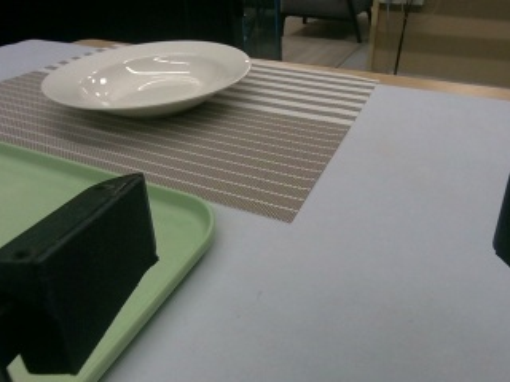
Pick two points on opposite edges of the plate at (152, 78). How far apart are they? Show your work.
Real span ≈ 19.9 cm
Edges: (42, 90), (248, 71)
Span in pixels = √((248 − 42)² + (90 − 71)²) = 207 px
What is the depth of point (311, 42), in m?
3.238
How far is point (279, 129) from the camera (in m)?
0.339
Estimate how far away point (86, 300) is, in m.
0.064
